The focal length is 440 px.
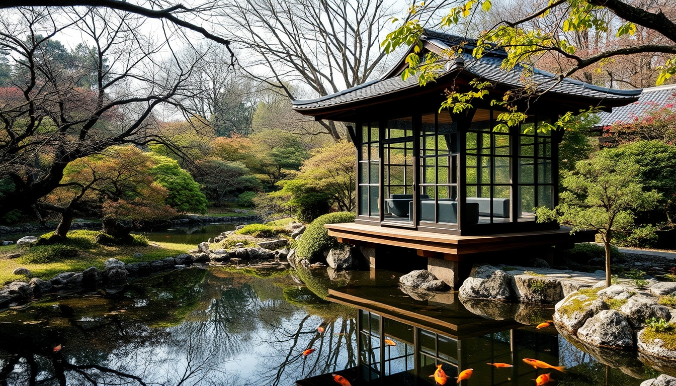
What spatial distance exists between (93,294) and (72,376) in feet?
12.0

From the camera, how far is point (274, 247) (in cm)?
1184

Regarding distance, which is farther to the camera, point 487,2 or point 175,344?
point 175,344

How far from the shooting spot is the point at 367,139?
8719mm

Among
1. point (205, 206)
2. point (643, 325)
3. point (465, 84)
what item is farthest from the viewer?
point (205, 206)

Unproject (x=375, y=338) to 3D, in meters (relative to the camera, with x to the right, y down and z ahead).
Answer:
(0.42, 1.64, 4.99)

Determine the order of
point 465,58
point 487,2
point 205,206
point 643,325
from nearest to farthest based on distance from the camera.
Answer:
point 487,2
point 643,325
point 465,58
point 205,206

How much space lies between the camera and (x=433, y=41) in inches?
322

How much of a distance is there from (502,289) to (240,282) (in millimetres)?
4643

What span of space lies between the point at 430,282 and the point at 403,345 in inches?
99.6

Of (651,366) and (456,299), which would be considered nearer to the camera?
(651,366)

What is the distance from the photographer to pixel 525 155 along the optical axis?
7625 millimetres

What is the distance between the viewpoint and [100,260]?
29.2 ft

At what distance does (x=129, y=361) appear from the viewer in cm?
441

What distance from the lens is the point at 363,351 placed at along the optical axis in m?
4.61

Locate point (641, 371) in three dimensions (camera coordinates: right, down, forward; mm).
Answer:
(2593, 1523, 3791)

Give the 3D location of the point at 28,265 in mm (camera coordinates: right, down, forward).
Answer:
(-5684, 1334, 8148)

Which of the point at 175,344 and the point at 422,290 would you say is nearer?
the point at 175,344

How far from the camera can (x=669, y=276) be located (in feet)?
20.0

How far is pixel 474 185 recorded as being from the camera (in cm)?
714

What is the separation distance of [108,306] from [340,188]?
7.62 meters

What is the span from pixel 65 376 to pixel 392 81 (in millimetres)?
6676

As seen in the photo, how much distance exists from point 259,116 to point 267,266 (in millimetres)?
22882
